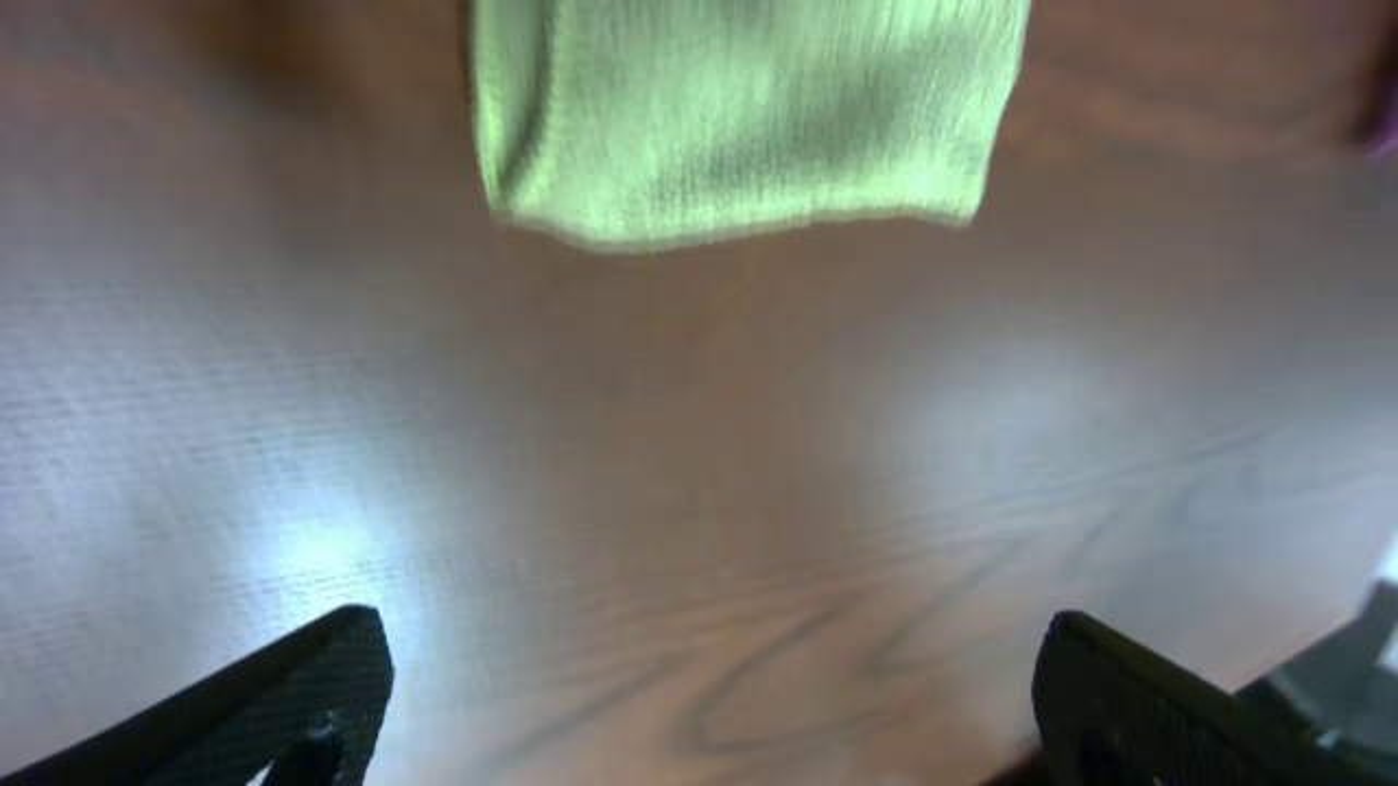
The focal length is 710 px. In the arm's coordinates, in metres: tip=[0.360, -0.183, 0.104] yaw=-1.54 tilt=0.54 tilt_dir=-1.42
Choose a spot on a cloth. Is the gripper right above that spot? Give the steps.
Cloth: at (691, 121)
Going straight down, the gripper lands at: (480, 374)
Offset right in the image ≈ 0.055 m
Offset up in the image ≈ 0.062 m
Image right, in the arm's axes = (cos(yaw), sin(yaw)) = (cos(-1.54), sin(-1.54)) = (0.031, -1.000)
Image up, in the arm's axes = (-sin(yaw), cos(yaw)) = (1.000, 0.031)
Move = offset right × image right + offset up × image up = 0.055 × (0.031, -1.000) + 0.062 × (1.000, 0.031) = (0.064, -0.053) m
Goal = tip + move = (0.360, -0.183) + (0.064, -0.053) = (0.424, -0.236) m
Distance to move = √(0.064² + (-0.053)²) = 0.083 m
Lined up (within 0.02 m)? 0.083 ≥ 0.02, so no
